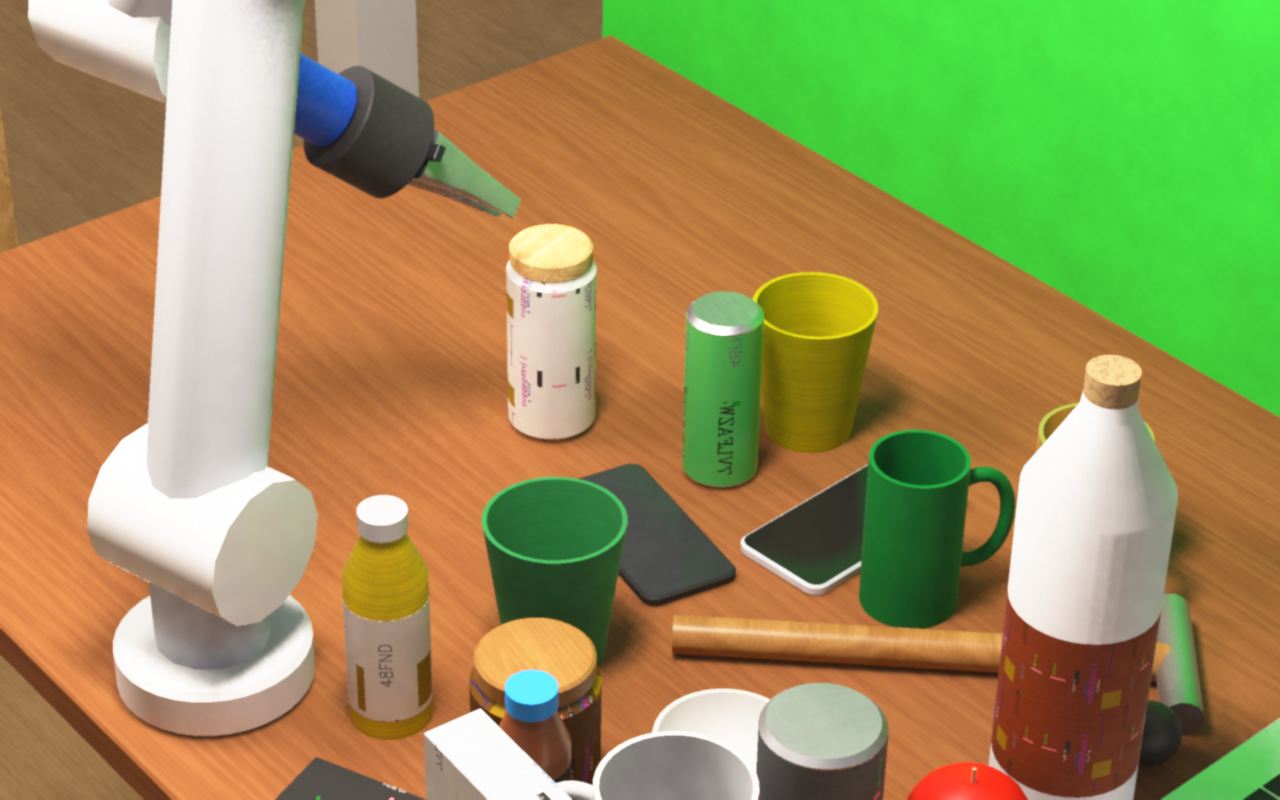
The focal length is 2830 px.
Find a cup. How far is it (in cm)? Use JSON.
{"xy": [813, 357], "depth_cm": 195.6}
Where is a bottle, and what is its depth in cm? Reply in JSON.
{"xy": [1085, 598], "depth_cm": 157.7}
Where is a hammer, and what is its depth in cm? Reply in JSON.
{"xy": [930, 649], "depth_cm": 180.1}
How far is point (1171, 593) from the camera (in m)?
1.886
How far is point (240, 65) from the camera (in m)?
1.574
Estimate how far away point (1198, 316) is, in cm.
209.1
